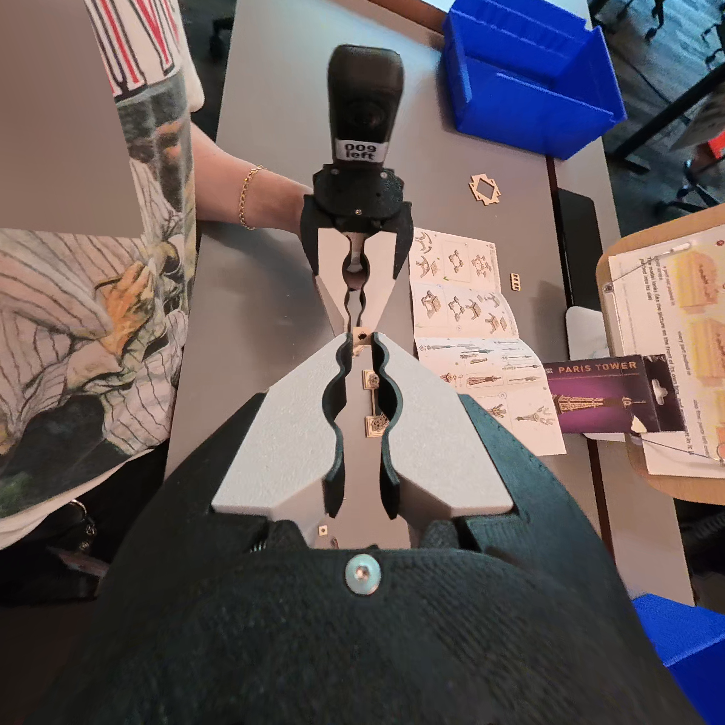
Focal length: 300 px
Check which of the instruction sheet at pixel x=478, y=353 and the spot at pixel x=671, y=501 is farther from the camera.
the spot at pixel x=671, y=501

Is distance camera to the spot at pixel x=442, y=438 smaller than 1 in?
nope

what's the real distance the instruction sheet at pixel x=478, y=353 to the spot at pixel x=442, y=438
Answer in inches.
about 14.4 in

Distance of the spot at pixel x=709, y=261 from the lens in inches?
about 14.2 in

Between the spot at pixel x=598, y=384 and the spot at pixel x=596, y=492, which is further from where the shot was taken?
the spot at pixel x=596, y=492

